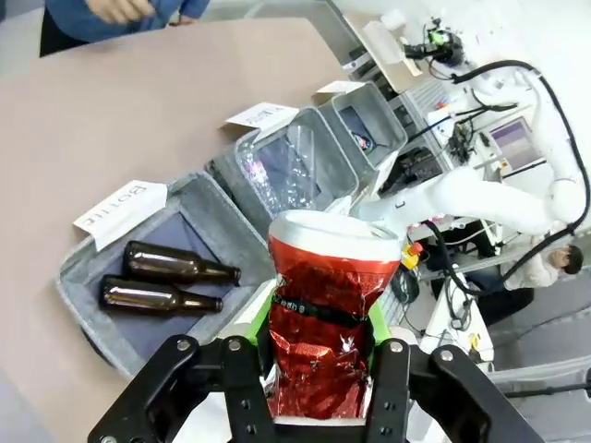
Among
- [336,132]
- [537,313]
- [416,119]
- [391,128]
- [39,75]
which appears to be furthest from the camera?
[537,313]

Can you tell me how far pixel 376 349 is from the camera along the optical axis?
0.368 ft

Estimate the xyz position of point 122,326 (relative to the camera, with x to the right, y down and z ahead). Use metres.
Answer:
(-0.255, 0.147, 0.435)

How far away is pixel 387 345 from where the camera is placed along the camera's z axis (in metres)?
0.109

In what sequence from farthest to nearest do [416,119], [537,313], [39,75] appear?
[537,313] > [416,119] > [39,75]

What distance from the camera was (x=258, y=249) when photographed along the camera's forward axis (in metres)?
0.541

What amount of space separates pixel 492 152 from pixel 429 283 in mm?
1977

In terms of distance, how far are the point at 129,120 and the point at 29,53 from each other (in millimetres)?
1341

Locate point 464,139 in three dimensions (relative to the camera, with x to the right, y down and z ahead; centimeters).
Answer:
(129.4, -66.2, 228.1)

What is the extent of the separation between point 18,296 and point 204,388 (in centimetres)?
43.4

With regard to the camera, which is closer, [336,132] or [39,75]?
[39,75]

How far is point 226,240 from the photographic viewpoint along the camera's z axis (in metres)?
0.573

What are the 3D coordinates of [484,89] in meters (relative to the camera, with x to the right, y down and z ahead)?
(0.519, -0.378, 0.766)

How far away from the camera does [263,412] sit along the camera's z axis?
0.272ft

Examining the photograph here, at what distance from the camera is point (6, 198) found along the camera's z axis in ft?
1.206

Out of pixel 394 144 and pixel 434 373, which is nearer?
pixel 434 373

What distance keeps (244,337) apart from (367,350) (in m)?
0.046

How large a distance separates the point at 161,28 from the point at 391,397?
88.1 cm

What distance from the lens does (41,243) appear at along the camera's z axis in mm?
394

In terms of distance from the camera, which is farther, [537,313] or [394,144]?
[537,313]

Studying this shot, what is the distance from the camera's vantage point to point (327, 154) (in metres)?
0.783

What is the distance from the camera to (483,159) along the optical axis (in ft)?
7.777

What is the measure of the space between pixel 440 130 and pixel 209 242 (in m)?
1.781
